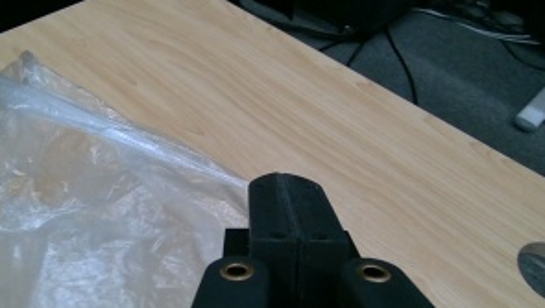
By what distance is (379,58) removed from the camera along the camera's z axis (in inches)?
62.22

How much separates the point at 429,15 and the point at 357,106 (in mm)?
1641

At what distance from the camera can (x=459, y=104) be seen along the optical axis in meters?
1.430

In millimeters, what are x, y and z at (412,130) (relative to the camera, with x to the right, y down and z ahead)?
(128, -22, 380)

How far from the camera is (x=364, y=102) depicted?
15.84 inches

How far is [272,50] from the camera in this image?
0.450 meters

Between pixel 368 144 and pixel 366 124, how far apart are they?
0.026 meters

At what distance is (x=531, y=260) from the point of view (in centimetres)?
29.6

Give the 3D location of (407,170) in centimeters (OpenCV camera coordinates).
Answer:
(11.3, 1.4, 34.6)

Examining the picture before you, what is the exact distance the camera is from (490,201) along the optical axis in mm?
331

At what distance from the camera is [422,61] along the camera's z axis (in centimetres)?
158.4

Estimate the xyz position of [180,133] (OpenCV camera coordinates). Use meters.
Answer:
(-0.083, -0.018, 0.356)

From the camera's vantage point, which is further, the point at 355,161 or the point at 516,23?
the point at 516,23

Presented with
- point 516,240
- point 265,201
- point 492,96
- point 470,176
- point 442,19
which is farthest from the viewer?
point 442,19

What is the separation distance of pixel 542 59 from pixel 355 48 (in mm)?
728

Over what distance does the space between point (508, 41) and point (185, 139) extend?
1.771 meters

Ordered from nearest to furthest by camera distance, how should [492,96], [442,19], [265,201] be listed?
[265,201] → [492,96] → [442,19]

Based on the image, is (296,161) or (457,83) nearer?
(296,161)

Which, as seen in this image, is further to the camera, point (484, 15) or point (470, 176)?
point (484, 15)

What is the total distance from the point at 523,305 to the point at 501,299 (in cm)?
1.4

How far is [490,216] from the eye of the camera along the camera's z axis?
1.051 feet

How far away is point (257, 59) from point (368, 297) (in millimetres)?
394

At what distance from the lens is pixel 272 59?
17.24 inches
